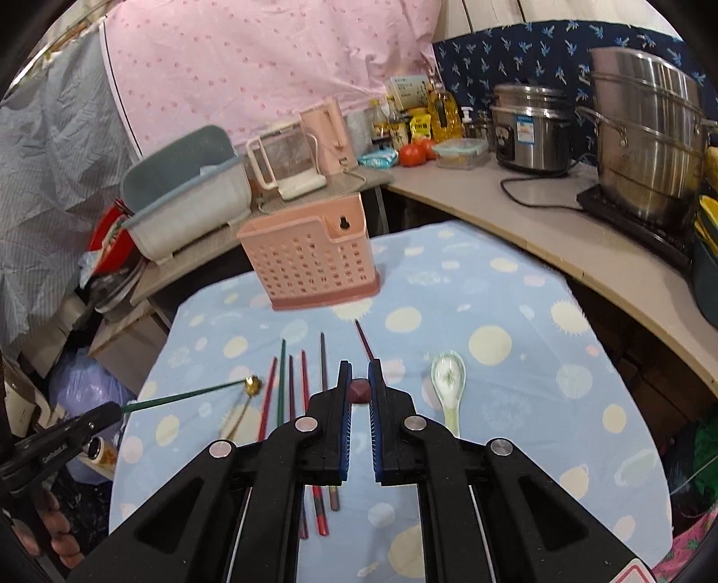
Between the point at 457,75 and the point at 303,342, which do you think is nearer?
the point at 303,342

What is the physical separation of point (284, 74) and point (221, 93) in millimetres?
235

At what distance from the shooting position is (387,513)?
19.1 cm

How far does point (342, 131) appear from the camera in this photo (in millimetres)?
734

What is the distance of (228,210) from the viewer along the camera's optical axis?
2.255 feet

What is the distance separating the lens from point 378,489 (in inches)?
8.32

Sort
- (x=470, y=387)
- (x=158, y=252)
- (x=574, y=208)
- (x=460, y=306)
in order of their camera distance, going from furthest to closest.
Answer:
(x=158, y=252) → (x=574, y=208) → (x=460, y=306) → (x=470, y=387)

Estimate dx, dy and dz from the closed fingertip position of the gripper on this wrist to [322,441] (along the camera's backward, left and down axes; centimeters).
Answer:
(5.7, 1.2, 0.3)

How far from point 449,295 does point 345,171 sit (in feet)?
2.095

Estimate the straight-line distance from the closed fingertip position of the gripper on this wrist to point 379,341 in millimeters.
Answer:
228

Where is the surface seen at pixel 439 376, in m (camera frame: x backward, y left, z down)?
(-0.293, -0.087, 0.083)

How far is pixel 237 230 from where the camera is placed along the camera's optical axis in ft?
2.198

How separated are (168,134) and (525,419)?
45.73 inches

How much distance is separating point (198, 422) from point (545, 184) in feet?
2.887

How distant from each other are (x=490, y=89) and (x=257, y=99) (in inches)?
35.41

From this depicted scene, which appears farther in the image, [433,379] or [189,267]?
[189,267]

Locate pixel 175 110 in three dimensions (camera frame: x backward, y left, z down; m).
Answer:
(-0.615, 0.634, -0.654)

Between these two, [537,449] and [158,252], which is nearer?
[537,449]

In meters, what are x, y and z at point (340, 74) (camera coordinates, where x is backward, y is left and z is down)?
(-0.809, 0.079, -0.878)

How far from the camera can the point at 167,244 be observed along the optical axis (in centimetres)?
64.1

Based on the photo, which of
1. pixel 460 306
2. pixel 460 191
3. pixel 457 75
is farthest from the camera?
pixel 457 75

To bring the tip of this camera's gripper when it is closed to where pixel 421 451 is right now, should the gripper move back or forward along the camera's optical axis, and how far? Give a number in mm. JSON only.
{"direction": "back", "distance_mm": 62}

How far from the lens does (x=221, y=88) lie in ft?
2.130

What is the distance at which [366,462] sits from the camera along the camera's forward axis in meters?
0.235

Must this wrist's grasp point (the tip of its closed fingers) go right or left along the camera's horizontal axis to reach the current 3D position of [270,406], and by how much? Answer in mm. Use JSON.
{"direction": "left", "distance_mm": 112}

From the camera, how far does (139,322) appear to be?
2.113 feet

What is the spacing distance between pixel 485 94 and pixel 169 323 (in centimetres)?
143.5
